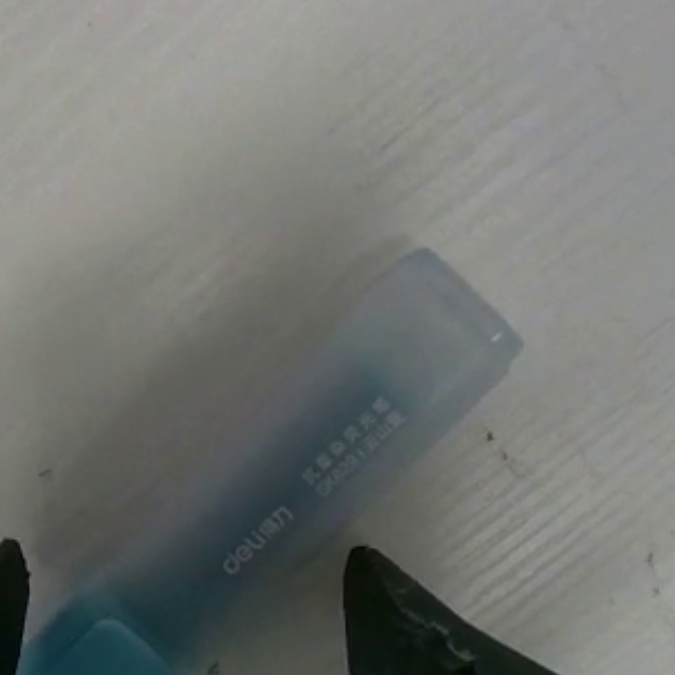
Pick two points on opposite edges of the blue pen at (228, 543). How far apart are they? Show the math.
Actual size ≈ 2.0 cm
Endpoints: (178, 493), (264, 579)
Size in the image = √((264 − 178)² + (579 − 493)²) = 122 px
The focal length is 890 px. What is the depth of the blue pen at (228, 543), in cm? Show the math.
Distance from the camera = focal length × actual size / size in the image = 890 × 2.0 / 122 = 14.6 cm
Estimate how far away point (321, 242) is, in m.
0.138
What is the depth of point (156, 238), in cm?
14.1
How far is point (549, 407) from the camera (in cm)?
14.1
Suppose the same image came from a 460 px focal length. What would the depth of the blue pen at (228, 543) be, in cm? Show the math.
Distance from the camera = focal length × actual size / size in the image = 460 × 2.0 / 122 = 7.5 cm
